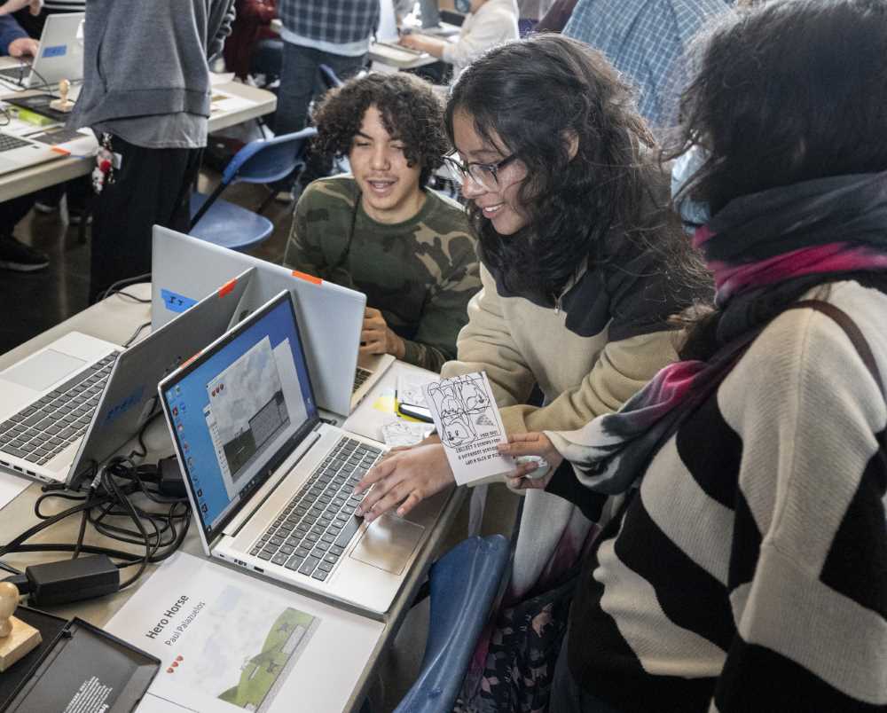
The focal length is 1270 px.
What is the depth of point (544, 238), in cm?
174.7
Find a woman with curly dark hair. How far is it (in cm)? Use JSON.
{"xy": [553, 265], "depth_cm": 177.1}
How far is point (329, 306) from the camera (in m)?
1.956
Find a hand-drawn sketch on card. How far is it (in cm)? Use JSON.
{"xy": [468, 426], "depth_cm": 176.4}
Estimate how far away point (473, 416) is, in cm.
177.2
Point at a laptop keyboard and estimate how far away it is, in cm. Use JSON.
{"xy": [320, 514], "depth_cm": 180.1}
